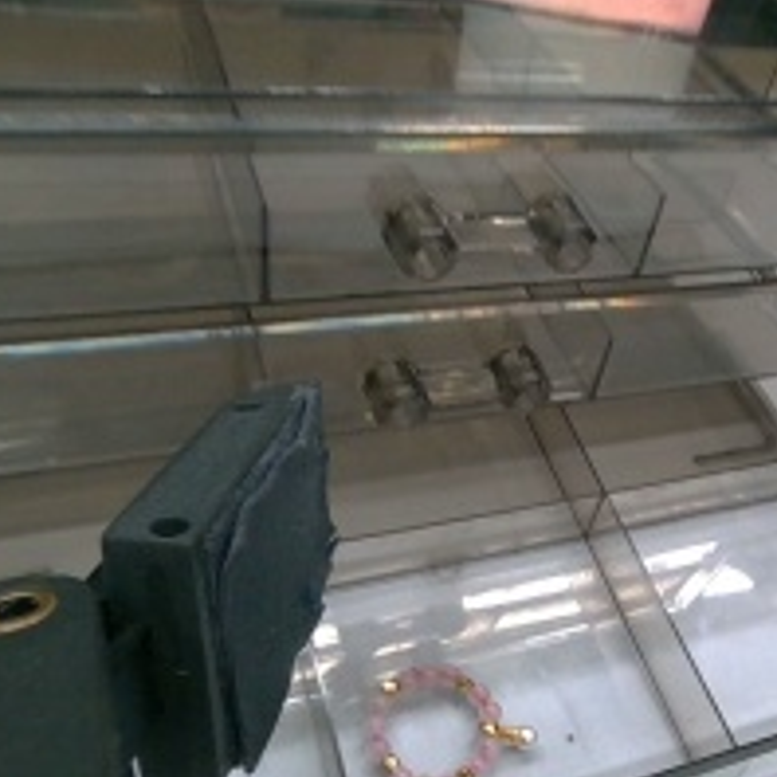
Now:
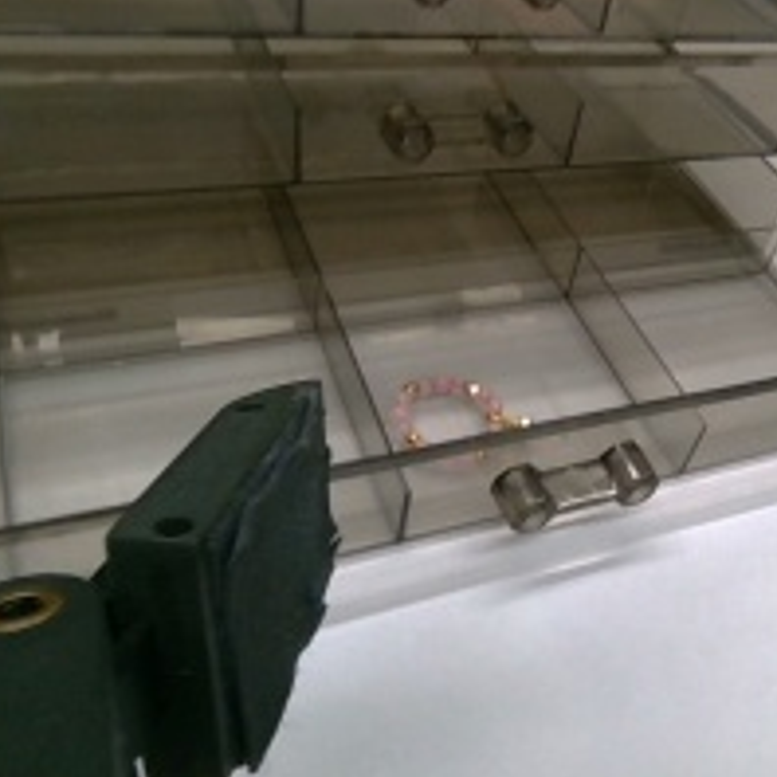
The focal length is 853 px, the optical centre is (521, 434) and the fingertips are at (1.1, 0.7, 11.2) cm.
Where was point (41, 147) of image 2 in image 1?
out of view
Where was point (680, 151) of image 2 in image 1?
[725, 374]
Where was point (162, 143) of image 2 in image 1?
[103, 418]
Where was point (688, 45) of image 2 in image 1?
[739, 274]
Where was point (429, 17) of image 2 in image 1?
[427, 284]
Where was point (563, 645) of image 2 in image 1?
out of view
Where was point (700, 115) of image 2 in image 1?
[752, 335]
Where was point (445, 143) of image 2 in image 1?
[445, 398]
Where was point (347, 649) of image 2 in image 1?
out of view
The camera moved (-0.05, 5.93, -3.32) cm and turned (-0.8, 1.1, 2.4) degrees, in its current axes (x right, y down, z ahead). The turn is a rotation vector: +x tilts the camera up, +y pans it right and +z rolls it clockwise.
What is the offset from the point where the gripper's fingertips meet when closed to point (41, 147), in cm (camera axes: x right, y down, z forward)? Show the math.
In image 1: out of view, so can't triangulate
Estimated depth ≈ 16.8 cm
Right of the camera ≈ -9.6 cm
Down from the camera ≈ -5.7 cm
From the fingertips = (right, down, depth) - fingertips = (-9.6, -5.7, 16.8) - (1.1, 0.7, 11.2) = (-10.7, -6.4, 5.6) cm
Is that point where the fingertips would close? no
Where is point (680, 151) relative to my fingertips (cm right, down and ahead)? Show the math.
In image 1: (725, 374)
Lens distortion: small
Without the rotation = (725, 374) rotated by (0.8, -1.1, -2.4) degrees = (705, 354)
Disparity in y = 354 - 151 = 203 px
Pixels from centre = 354 - 434 = -80 px
Depth = (focal length * move down - pixels from centre * move ahead) / disparity = (853 * 5.93 - (-80) * (-3.32)) / 203 = (5058.29 - 265.6) / 203 = 4792.69 / 203 = 23.6 cm
Right of the camera = (x - centre x) * depth / focal length = (680 - 521) * 23.6 / 853 = 4.4 cm
Down from the camera = (y - centre y) * depth / focal length = (151 - 434) * 23.6 / 853 = -7.8 cm
From the fingertips = (right, down, depth) - fingertips = (4.4, -7.8, 23.6) - (1.1, 0.7, 11.2) = (3.3, -8.5, 12.4) cm
Is that point where the fingertips would close? no
